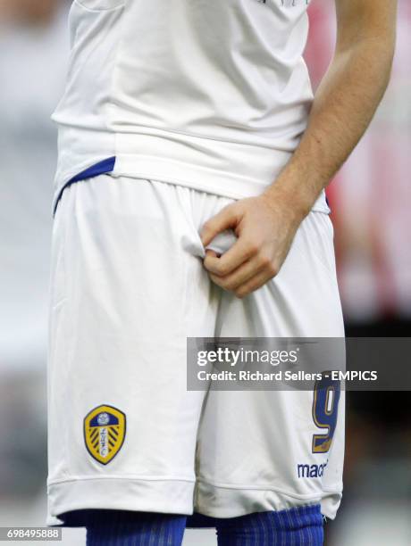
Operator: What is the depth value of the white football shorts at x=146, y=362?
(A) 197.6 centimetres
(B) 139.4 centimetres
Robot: A
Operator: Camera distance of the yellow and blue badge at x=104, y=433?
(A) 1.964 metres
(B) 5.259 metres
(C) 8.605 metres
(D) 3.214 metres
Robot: A
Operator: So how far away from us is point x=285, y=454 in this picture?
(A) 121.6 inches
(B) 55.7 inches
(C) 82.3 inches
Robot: C
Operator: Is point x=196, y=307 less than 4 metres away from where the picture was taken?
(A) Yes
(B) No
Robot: A
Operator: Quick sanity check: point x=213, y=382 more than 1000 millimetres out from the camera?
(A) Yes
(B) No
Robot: A
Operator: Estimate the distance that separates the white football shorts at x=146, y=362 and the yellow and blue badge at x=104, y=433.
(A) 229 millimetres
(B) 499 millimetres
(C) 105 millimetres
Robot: C
